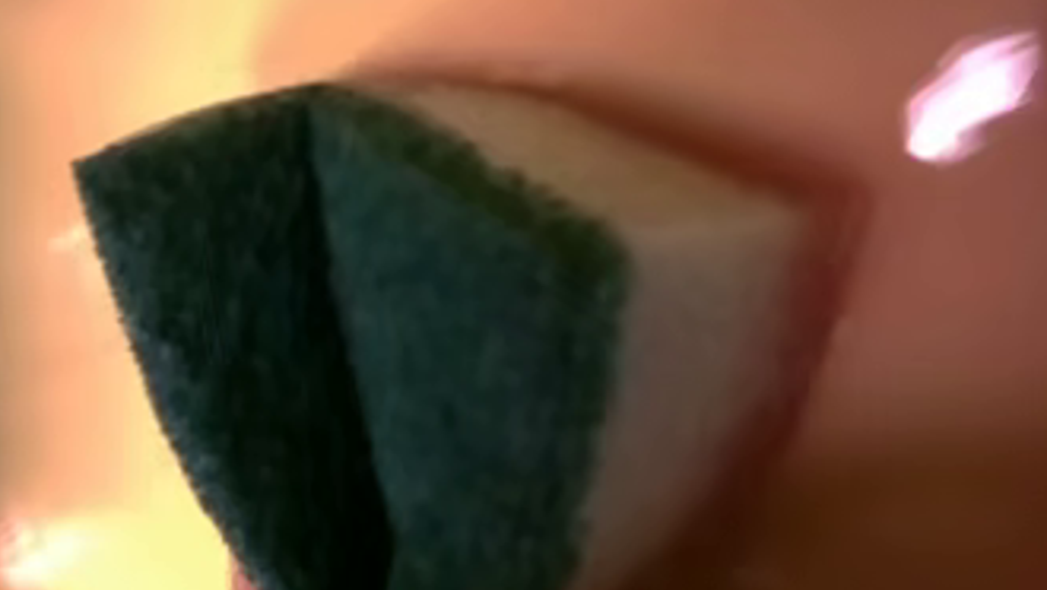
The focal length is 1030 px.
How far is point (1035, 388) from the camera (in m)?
0.069
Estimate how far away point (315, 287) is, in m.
0.075
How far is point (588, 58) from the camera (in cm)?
8.1
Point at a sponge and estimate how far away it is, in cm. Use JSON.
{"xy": [448, 293], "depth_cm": 6.9}
